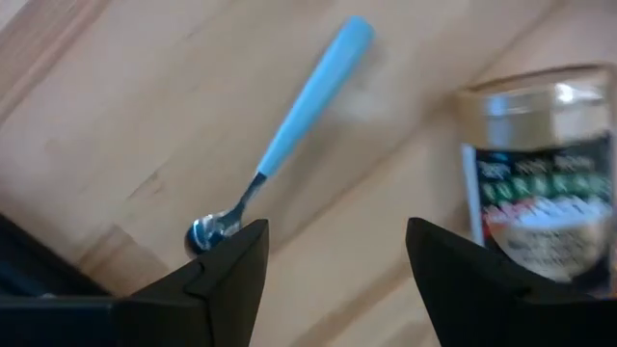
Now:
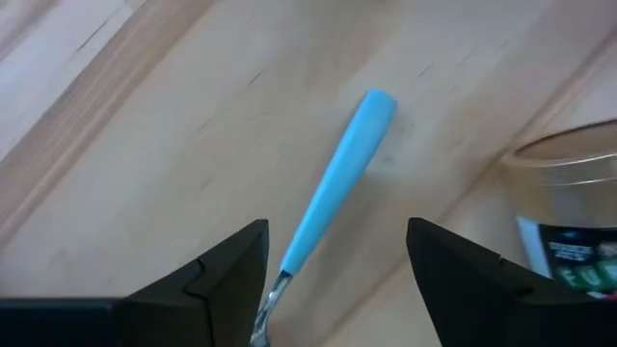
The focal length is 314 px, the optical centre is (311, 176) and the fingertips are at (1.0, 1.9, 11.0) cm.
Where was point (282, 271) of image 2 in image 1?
[258, 173]
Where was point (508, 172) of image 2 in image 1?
[458, 104]
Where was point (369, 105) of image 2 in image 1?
[349, 31]
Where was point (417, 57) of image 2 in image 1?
out of view
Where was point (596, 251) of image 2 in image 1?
[514, 170]
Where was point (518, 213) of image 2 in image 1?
[462, 140]
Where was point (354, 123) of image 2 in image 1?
[332, 46]
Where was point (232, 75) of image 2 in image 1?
out of view
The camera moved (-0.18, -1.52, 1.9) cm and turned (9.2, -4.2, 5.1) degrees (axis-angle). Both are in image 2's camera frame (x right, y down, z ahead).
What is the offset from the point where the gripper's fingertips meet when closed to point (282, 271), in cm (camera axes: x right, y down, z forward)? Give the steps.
Match in image 1: (258, 173)
Lens distortion: small
With the camera's turn undone = (258, 173) rotated by (-9.2, 4.2, -5.1) degrees = (283, 227)
Disparity in y = 227 - 271 = -44 px
Pixels from centre = 227 - 176 = 51 px
Depth = (focal length * move down - pixels from centre * move ahead) / disparity = (314 * (-1.52) - 51 * 1.9) / (-44) = (-477.28 - 96.9) / (-44) = -574.18 / (-44) = 13.0 cm
Right of the camera = (x - centre x) * depth / focal length = (282 - 311) * 13.0 / 314 = -1.2 cm
Down from the camera = (y - centre y) * depth / focal length = (271 - 176) * 13.0 / 314 = 3.9 cm
Offset = (right, down, depth) - fingertips = (-1.2, 3.9, 13.0) - (1.0, 1.9, 11.0) = (-2.2, 2.0, 2.0) cm
Would the fingertips close on that exact spot? no
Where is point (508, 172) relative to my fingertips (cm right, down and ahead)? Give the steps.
Match in image 1: (458, 104)
Lens distortion: small
With the camera's turn undone = (458, 104) rotated by (-9.2, 4.2, -5.1) degrees = (478, 140)
Disparity in y = 140 - 172 = -32 px
Pixels from centre = 140 - 176 = -36 px
Depth = (focal length * move down - pixels from centre * move ahead) / disparity = (314 * (-1.52) - (-36) * 1.9) / (-32) = (-477.28 - (-68.4)) / (-32) = -408.88 / (-32) = 12.8 cm
Right of the camera ~ 8.2 cm
Down from the camera ~ -0.2 cm
Offset = (right, down, depth) - fingertips = (8.2, -0.2, 12.8) - (1.0, 1.9, 11.0) = (7.2, -2.1, 1.8) cm
Would the fingertips close on that exact spot? no
